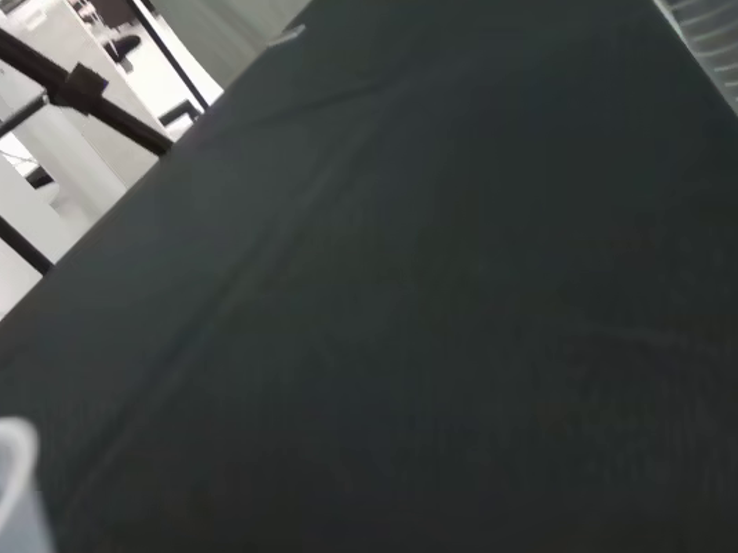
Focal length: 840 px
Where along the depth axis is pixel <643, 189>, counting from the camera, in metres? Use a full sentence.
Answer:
Pixel <643, 189> sits 0.334 m from the camera.
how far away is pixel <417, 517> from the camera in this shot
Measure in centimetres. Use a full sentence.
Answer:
The camera is separated from pixel <417, 517> by 26.4 cm.
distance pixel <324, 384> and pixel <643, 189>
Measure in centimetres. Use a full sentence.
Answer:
The distance of pixel <324, 384> from pixel <643, 189> is about 15.0 cm.
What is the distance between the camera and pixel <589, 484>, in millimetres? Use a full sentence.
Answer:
The camera is separated from pixel <589, 484> by 240 mm.
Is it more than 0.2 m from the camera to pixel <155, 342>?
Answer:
yes
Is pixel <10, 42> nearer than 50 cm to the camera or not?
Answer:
no
